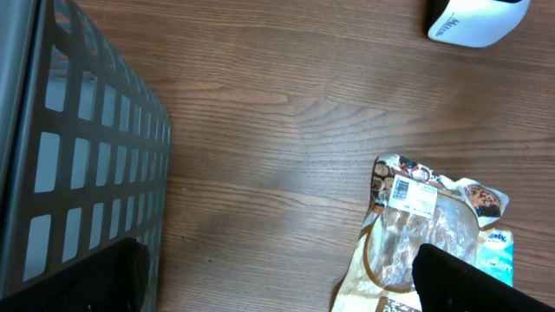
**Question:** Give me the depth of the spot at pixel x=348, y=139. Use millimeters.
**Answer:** I'd say 363 mm.

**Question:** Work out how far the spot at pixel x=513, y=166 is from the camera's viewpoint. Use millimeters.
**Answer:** I'd estimate 369 mm.

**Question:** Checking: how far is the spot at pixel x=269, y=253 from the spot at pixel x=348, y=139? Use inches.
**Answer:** It comes to 6.9 in.

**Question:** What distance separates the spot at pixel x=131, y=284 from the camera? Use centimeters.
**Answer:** It's about 8.9 cm away.

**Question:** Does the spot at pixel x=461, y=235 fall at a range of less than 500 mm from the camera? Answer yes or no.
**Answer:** yes

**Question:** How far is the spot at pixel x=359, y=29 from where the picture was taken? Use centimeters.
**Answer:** The spot at pixel x=359, y=29 sits about 37.2 cm away.

